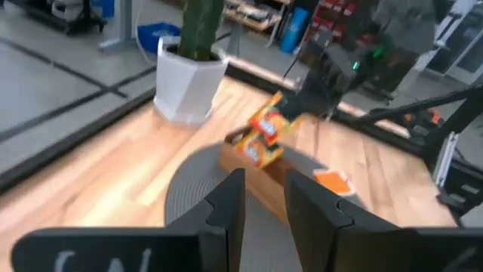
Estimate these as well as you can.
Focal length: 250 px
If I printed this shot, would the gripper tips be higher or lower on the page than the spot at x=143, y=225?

higher

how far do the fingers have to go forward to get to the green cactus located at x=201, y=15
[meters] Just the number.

0.358

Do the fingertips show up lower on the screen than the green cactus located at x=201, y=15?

yes

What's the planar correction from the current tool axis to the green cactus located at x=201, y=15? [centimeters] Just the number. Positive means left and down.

8.2, -11.0

